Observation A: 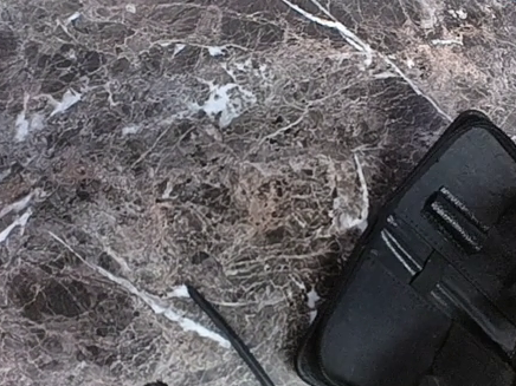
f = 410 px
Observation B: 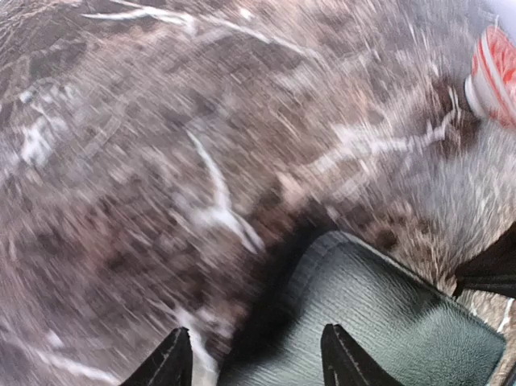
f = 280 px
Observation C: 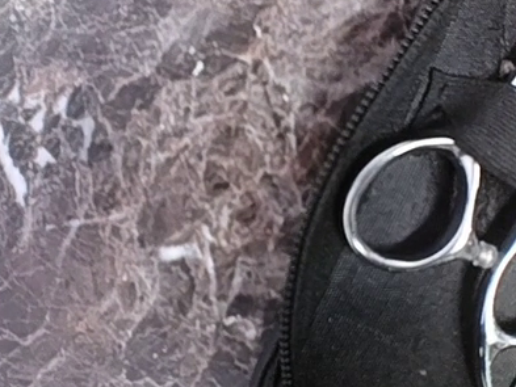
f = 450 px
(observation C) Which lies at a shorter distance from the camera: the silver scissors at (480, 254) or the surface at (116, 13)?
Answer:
the silver scissors at (480, 254)
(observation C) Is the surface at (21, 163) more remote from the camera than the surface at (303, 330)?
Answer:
yes
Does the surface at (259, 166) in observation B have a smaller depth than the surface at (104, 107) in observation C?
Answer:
no
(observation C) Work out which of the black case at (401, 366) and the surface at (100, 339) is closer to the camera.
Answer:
the black case at (401, 366)
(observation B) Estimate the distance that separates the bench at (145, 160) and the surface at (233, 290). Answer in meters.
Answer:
0.083 m
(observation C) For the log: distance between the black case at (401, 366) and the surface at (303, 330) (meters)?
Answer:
0.024 m
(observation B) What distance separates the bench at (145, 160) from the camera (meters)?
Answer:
0.138 m
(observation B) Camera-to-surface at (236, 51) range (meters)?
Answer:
0.159 m
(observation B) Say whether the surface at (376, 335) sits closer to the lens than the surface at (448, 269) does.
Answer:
yes
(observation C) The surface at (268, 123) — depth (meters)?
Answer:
0.104 m
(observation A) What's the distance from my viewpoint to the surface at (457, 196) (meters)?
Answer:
0.247 m
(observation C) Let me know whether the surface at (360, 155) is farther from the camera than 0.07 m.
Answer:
yes
